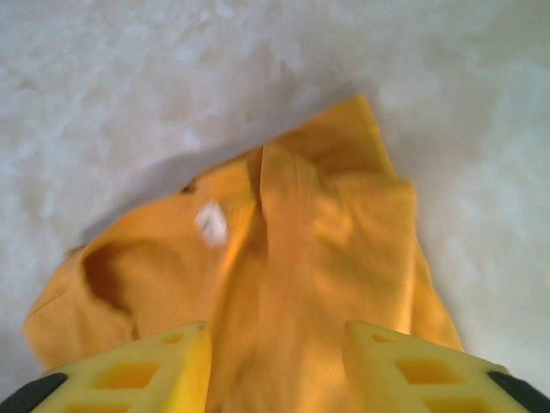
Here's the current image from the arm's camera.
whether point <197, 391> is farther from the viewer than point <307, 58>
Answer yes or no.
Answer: No
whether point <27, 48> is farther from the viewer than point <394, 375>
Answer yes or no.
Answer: Yes
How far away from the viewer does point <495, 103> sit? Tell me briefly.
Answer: Relative to the camera, point <495, 103> sits at a depth of 15.4 centimeters.
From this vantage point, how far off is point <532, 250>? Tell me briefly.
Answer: The camera is separated from point <532, 250> by 15.2 centimeters.
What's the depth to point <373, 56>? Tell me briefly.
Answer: The depth of point <373, 56> is 17.5 centimeters.
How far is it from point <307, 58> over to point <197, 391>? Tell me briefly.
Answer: The direct distance between point <307, 58> and point <197, 391> works out to 17.3 centimeters.
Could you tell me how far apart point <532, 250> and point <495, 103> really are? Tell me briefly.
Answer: The 3D distance between point <532, 250> and point <495, 103> comes to 6.9 centimeters.
